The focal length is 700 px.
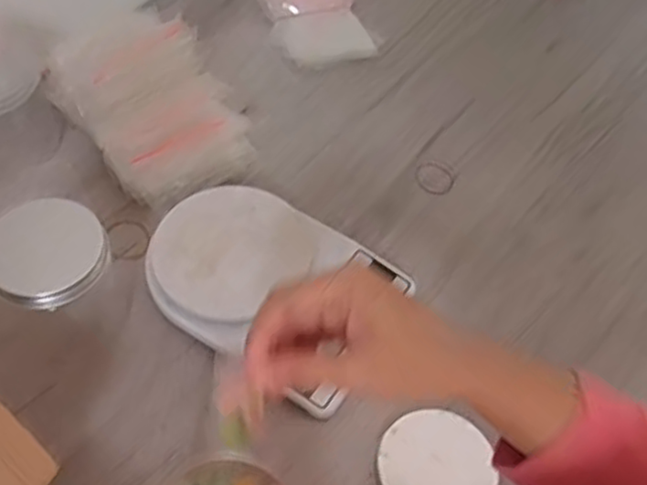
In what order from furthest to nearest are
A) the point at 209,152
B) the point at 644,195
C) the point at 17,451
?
the point at 644,195 → the point at 209,152 → the point at 17,451

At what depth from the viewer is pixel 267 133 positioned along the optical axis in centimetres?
72.4

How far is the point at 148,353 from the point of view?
0.58 m

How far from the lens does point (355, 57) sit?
0.80m

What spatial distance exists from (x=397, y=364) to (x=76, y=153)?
0.49m

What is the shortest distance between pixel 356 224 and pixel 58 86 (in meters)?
0.32

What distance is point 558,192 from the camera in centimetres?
72.0

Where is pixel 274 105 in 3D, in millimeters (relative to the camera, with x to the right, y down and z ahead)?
(-52, -143, 743)

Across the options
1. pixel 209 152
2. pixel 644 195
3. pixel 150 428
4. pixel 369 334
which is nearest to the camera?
pixel 369 334

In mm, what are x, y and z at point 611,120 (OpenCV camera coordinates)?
(296, -125, 758)

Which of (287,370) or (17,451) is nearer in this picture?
(287,370)

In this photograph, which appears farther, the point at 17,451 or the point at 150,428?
the point at 150,428

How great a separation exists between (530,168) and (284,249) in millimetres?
278

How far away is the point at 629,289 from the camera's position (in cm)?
68.8

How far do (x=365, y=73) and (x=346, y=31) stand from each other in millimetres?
66

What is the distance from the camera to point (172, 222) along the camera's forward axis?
2.025 feet

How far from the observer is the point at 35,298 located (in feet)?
1.63

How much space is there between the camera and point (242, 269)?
1.944 ft

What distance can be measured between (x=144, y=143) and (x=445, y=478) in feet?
1.30

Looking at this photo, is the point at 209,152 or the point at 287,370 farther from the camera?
the point at 209,152

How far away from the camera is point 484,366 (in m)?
0.35

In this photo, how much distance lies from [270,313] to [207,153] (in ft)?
1.15

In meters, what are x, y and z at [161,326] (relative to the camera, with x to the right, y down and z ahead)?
(-0.141, 0.073, 0.594)
